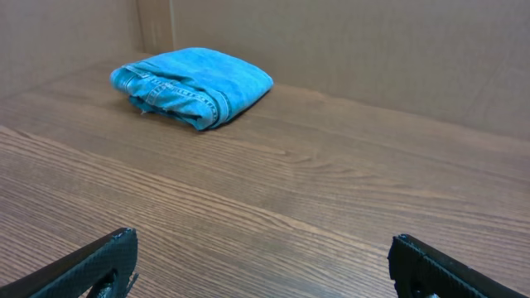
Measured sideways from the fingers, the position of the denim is 118 mm left.
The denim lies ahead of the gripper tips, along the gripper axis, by 360 mm.
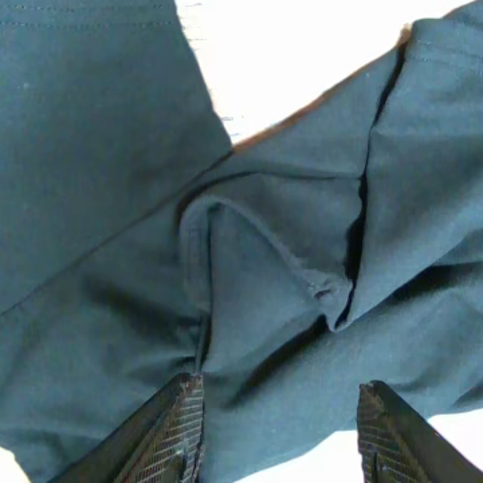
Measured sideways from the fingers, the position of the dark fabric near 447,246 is 89 mm right.
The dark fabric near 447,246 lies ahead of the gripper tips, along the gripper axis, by 141 mm.
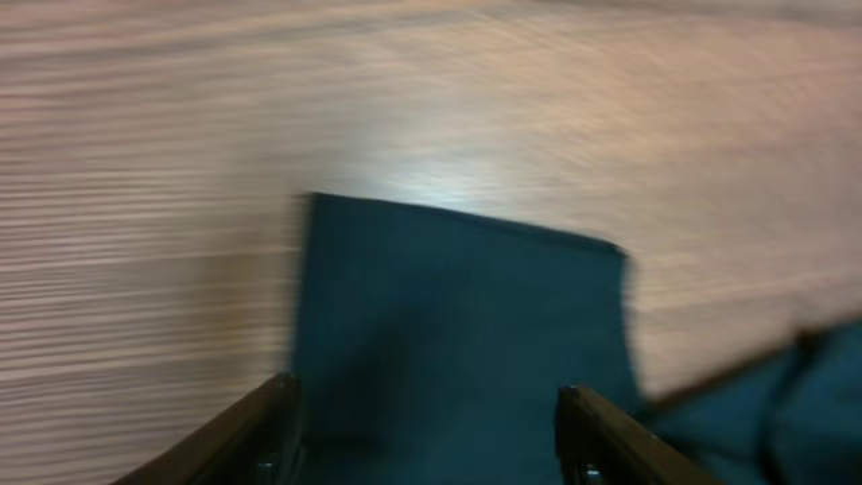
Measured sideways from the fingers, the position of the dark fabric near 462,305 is 14 mm right.
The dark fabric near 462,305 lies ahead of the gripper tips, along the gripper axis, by 98 mm.
